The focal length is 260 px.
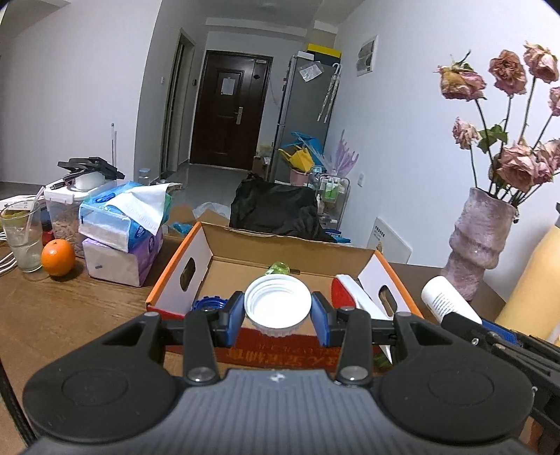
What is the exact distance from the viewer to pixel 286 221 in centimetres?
151.0

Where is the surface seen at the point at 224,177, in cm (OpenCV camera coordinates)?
(-84.1, -86.5, 393.3)

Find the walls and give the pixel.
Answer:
[87, 87]

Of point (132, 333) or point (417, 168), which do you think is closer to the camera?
point (132, 333)

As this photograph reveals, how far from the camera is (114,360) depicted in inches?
2.21

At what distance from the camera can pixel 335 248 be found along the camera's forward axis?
1.529 ft

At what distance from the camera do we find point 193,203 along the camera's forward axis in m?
2.778

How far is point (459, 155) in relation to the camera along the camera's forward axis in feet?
2.736

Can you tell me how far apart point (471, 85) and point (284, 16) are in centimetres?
413.7

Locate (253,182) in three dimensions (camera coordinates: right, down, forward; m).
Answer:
(-0.147, -0.294, 1.498)

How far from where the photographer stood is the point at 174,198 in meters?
2.800

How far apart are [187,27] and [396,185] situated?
3422 millimetres

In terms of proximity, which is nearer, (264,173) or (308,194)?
(308,194)

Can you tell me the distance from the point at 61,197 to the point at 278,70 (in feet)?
14.899

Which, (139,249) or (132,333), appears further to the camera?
(139,249)

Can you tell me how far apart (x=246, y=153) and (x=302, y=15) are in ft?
8.584

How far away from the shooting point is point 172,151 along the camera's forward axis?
354.6 centimetres

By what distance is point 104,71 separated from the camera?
182.2 centimetres

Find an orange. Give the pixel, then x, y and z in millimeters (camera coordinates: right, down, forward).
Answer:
(57, 257), at (-347, 37, 301)

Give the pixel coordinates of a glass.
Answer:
[21,241]

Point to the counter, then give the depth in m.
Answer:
[70,315], 0.262 m
